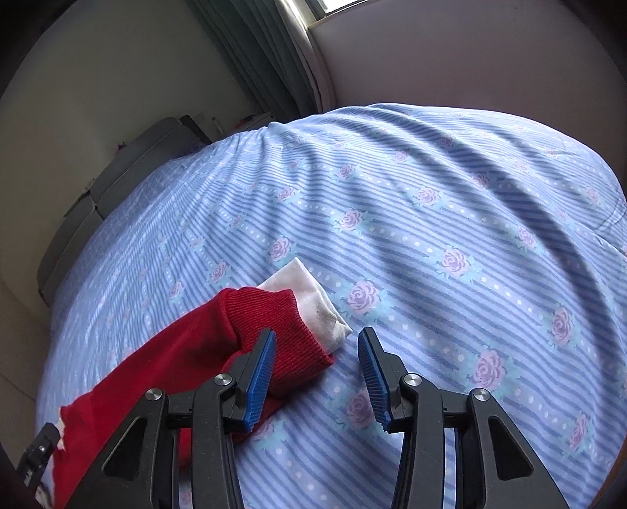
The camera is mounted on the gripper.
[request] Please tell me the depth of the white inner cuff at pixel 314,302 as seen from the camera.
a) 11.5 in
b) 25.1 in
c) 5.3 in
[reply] c
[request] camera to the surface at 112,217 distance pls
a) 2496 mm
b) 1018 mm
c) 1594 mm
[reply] b
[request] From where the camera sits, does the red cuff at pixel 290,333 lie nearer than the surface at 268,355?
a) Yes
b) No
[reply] b
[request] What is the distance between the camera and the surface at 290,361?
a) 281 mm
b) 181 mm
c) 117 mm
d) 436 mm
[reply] c
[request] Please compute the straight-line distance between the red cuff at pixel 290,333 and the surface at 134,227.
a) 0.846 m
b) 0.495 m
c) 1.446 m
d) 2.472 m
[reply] a
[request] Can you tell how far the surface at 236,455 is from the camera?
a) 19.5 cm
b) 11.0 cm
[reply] b
